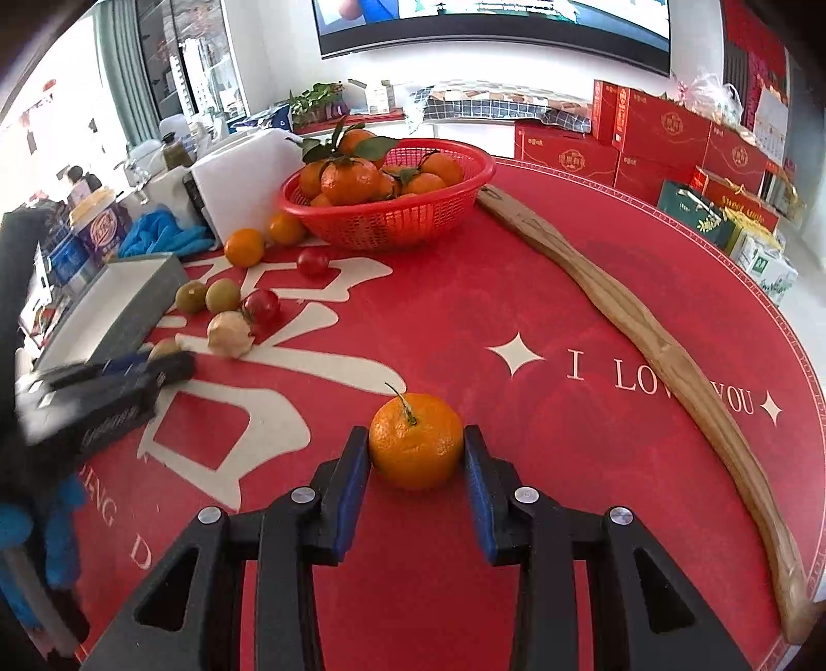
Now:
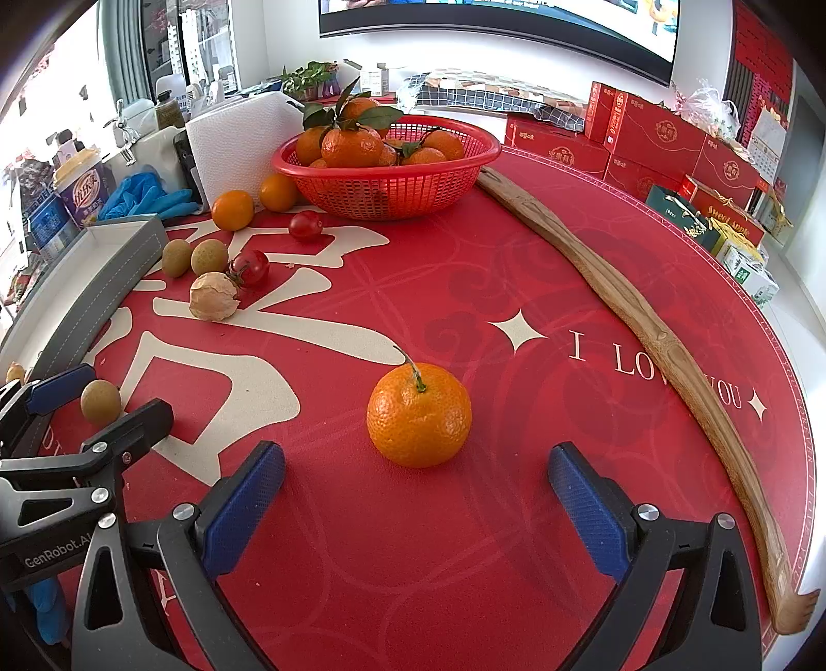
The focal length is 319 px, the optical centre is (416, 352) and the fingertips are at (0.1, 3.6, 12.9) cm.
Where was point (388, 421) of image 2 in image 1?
[385, 452]
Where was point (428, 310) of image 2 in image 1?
[429, 339]
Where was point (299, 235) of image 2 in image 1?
[306, 271]
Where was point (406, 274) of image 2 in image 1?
[409, 304]
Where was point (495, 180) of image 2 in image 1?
[496, 198]
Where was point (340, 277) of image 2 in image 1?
[346, 311]
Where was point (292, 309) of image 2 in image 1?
[303, 344]
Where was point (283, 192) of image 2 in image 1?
[290, 227]
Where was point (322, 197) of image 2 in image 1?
[326, 232]
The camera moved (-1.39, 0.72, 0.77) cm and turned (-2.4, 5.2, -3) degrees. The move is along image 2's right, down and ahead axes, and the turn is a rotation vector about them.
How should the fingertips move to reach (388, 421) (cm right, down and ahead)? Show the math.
In image 1: (385, 452)
Lens distortion: small
Without the rotation = (385, 452) rotated by (2.4, -5.2, 3) degrees = (351, 436)
Disparity in x = 351 − 388 = -37 px
Pixels from centre = 351 − 416 = -65 px
Depth = (focal length × move right − pixels from centre × move ahead) / disparity = (319 × (-1.39) − (-65) × 0.77) / (-37) = (-443.41 − (-50.05)) / (-37) = -393.36 / (-37) = 10.6 cm
Right of the camera = (x − centre x) × depth / focal length = (388 − 416) × 10.6 / 319 = -0.9 cm
Down from the camera = (y − centre y) × depth / focal length = (421 − 352) × 10.6 / 319 = 2.3 cm
Offset = (right, down, depth) − fingertips = (-0.9, 2.3, 10.6) − (0.1, 3.6, 12.9) = (-1.0, -1.3, -2.3) cm
Between the fingers? no
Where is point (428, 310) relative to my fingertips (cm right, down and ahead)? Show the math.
In image 1: (429, 339)
Lens distortion: small
Without the rotation = (429, 339) rotated by (2.4, -5.2, 3) degrees = (401, 326)
Disparity in x = 401 − 428 = -27 px
Pixels from centre = 401 − 416 = -15 px
Depth = (focal length × move right − pixels from centre × move ahead) / disparity = (319 × (-1.39) − (-15) × 0.77) / (-27) = (-443.41 − (-11.55)) / (-27) = -431.86 / (-27) = 16.0 cm
Right of the camera = (x − centre x) × depth / focal length = (428 − 416) × 16.0 / 319 = 0.6 cm
Down from the camera = (y − centre y) × depth / focal length = (310 − 352) × 16.0 / 319 = -2.1 cm
Offset = (right, down, depth) − fingertips = (0.6, -2.1, 16.0) − (0.1, 3.6, 12.9) = (0.5, -5.7, 3.1) cm
Between the fingers? no
